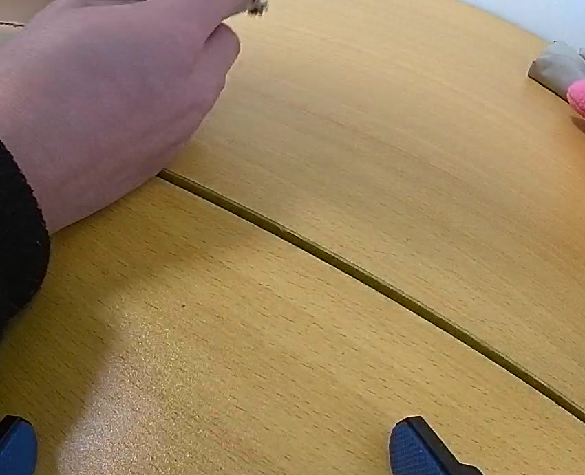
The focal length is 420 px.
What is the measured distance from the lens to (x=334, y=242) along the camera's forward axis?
0.166m

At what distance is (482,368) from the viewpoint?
0.441ft

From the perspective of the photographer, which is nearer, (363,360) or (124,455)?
(124,455)

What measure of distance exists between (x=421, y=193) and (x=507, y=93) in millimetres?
220

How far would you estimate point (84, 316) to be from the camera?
0.128 meters

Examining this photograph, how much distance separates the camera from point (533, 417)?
12.3 centimetres

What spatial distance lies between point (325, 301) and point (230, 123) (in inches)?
4.66

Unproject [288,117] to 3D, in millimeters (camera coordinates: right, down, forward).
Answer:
(0, -66, 229)

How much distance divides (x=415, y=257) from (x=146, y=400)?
0.375ft

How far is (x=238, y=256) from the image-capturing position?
6.10 inches

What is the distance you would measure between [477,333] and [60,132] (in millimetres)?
159

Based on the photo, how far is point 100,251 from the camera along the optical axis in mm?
149

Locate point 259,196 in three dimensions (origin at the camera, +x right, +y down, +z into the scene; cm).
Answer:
(-1.4, -1.7, 17.9)

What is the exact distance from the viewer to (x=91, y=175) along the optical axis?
134 mm

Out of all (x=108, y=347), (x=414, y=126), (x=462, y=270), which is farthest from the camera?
(x=414, y=126)

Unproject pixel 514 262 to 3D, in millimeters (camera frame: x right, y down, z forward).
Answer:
(103, 8, 176)

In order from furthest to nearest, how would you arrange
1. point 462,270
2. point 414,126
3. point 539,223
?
point 414,126
point 539,223
point 462,270

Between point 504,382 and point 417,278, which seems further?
point 417,278

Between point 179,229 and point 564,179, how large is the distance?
0.815 ft

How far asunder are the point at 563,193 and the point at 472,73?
0.168 metres

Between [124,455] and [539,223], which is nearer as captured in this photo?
[124,455]

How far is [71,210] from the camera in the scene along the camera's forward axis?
138 mm

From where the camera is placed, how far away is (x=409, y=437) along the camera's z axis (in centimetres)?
10.0
